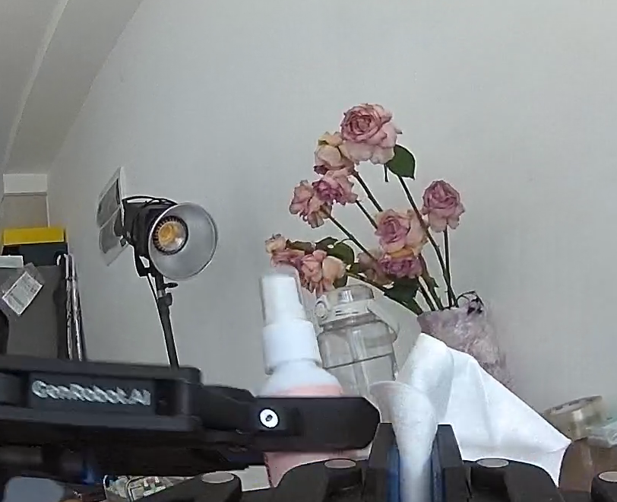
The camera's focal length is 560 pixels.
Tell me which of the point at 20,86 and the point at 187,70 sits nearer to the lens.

point at 187,70

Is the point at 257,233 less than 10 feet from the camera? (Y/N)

Y.

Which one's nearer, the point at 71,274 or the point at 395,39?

point at 395,39

